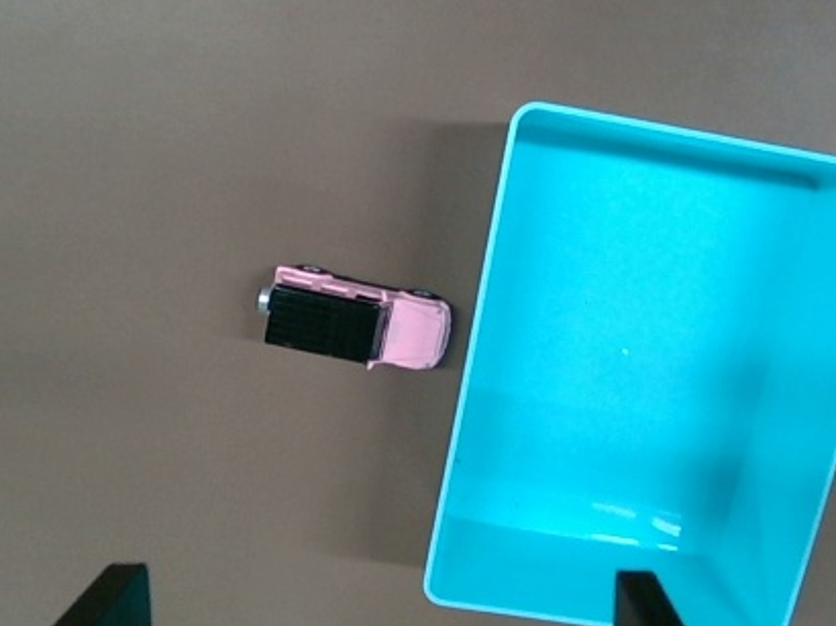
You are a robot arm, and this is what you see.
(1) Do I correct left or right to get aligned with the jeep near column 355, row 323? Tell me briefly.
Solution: Left, as far as I can tell.
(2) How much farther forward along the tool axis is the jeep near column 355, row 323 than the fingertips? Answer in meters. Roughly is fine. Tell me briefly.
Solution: 0.35 m ahead.
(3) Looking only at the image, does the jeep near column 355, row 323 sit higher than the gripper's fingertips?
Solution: Yes.
